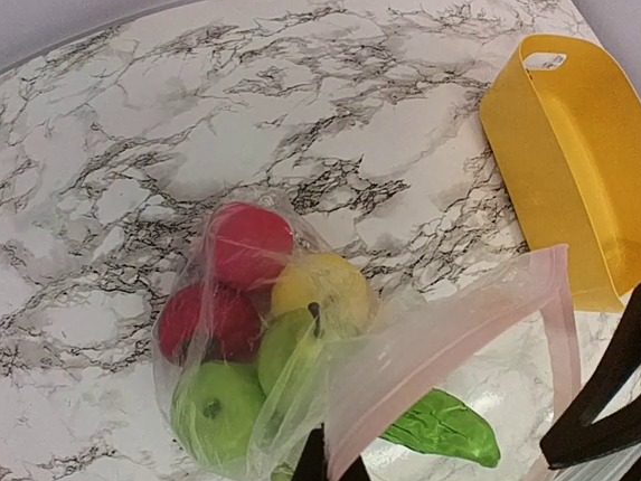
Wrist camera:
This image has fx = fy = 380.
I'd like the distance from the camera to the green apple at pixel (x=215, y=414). 8.2 inches.
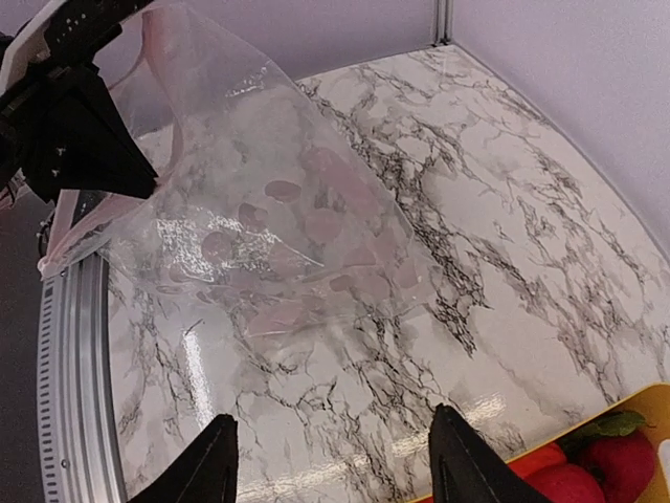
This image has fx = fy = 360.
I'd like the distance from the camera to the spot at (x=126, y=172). 7.1 inches.
